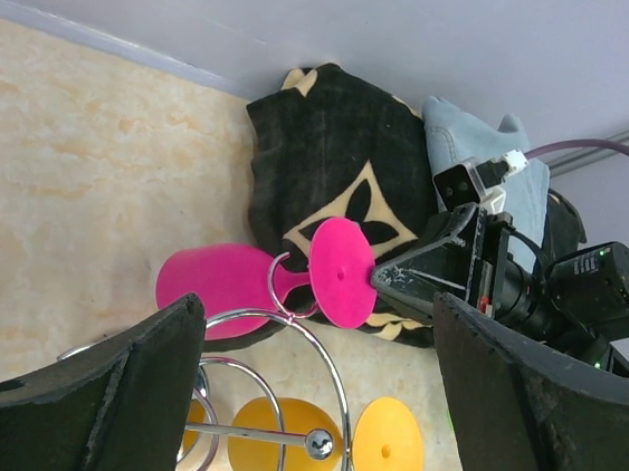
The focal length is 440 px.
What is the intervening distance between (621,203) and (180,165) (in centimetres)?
87.1

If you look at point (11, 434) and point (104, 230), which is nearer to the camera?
point (11, 434)

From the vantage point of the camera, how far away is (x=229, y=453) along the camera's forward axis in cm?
40.4

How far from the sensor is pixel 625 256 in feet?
1.081

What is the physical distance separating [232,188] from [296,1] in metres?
0.236

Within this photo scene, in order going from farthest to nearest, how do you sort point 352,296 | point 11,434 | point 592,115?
point 592,115 > point 352,296 > point 11,434

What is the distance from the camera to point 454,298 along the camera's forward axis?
138 millimetres

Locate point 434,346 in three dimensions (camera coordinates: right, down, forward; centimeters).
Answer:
(18.0, 16.7, 65.1)

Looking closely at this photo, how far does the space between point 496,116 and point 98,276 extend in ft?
2.314

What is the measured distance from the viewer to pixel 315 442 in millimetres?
194

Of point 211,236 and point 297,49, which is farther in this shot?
point 297,49

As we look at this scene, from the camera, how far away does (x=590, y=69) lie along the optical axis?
68.1 cm

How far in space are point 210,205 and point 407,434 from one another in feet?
1.173

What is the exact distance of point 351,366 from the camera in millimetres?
620

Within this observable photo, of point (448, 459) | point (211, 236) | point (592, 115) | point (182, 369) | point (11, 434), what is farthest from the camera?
point (592, 115)

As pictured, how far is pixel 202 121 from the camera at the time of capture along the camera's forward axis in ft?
1.909

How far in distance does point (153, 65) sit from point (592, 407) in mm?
604

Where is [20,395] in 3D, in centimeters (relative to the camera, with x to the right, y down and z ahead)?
(-4.5, 2.5, 6.6)

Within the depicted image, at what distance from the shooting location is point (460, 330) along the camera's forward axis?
11.8 cm

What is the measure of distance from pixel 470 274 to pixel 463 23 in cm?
38.9

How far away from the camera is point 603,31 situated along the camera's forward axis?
1.970ft

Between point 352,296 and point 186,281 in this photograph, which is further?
point 186,281

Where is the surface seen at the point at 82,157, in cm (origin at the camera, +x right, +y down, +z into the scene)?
(-25.0, -8.3, 46.9)
